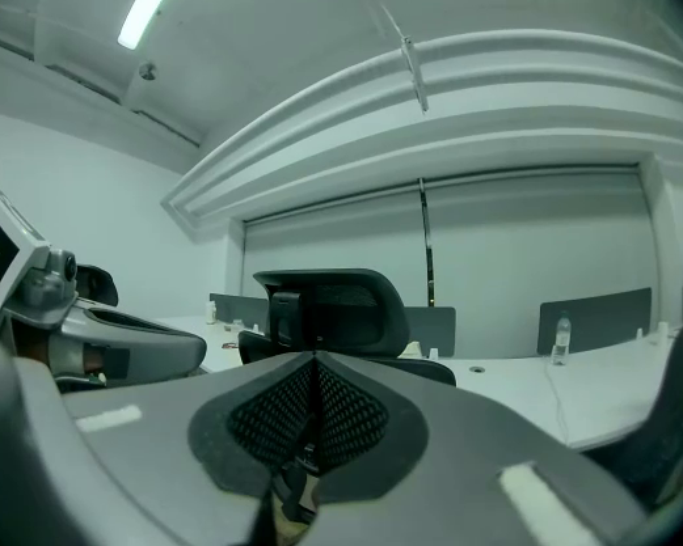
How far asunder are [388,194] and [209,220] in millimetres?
1873

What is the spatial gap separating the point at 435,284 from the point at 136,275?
8.492 feet

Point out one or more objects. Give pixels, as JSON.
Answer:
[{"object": "chair", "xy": [323, 310]}]

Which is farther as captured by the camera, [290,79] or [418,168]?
[290,79]

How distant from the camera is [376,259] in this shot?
129.6cm

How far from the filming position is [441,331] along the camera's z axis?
84.8cm

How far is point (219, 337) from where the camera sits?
111.6 cm

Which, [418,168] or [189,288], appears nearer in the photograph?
[418,168]

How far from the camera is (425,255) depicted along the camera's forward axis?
3.839 ft

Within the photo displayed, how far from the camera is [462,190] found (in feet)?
3.546

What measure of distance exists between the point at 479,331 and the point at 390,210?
36.30 inches

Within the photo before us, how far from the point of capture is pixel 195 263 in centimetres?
189.2

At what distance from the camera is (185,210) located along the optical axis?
188.2 cm

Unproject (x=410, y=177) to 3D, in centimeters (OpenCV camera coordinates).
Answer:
(45.3, -60.1, 116.3)

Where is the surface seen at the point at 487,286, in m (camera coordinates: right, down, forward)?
(0.827, 0.083, 1.016)

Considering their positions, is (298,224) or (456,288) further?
(298,224)

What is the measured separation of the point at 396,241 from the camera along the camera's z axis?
49.10 inches

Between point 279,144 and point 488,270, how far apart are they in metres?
1.451
